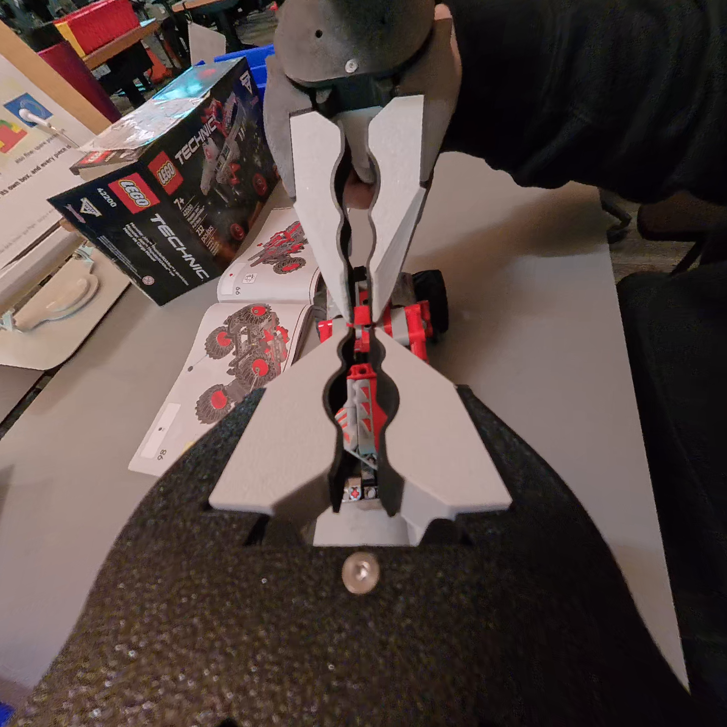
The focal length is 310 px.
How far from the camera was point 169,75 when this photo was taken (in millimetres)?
3795

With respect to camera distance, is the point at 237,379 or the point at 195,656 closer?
the point at 195,656

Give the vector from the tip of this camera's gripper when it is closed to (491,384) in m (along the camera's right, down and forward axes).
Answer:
(0.105, 0.031, 0.097)

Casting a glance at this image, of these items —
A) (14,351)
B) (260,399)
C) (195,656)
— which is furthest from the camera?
(14,351)

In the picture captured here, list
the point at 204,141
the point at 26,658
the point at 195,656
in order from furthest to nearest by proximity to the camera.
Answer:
the point at 204,141 → the point at 26,658 → the point at 195,656

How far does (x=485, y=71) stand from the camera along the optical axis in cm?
19.2

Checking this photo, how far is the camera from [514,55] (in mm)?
188

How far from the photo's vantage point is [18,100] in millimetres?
318

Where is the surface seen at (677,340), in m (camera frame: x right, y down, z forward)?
(0.210, -0.016, 0.203)

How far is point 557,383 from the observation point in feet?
0.79

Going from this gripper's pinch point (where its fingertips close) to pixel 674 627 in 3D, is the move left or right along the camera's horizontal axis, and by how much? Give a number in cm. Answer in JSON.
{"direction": "right", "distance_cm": 16.3}

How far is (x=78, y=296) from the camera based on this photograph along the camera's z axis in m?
0.42

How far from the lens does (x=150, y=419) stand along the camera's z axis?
0.986 ft

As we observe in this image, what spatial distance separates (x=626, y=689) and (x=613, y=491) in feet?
0.68

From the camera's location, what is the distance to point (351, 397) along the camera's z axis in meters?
0.15

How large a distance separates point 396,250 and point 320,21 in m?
0.11

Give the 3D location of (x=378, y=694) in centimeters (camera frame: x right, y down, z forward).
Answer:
(0.2, 4.2, 3.8)

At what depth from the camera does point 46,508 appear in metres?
0.27

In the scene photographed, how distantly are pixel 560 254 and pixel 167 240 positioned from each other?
0.42 metres

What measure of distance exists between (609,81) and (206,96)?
38.9cm

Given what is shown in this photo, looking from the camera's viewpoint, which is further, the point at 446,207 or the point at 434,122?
the point at 446,207

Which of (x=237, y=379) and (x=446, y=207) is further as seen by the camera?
(x=446, y=207)

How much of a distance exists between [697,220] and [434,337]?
316 mm

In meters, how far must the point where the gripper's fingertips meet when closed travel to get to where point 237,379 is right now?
0.19

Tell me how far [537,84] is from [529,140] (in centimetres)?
3.2

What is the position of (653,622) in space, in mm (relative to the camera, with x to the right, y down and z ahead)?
(154, 138, 162)

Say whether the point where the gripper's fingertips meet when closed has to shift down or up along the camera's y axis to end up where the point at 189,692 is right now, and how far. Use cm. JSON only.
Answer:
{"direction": "down", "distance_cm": 5.6}
